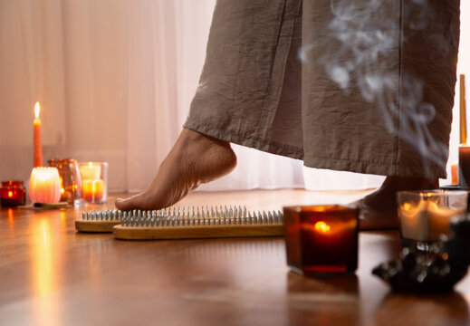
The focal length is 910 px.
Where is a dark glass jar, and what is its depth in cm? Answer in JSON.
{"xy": [68, 178], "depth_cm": 196.2}
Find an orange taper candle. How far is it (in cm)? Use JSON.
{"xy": [37, 139], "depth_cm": 194.3}
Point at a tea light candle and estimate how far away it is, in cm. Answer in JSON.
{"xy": [321, 239], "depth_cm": 94.7}
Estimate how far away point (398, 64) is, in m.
1.26
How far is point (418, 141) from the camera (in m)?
1.27
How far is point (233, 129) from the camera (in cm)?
135.7
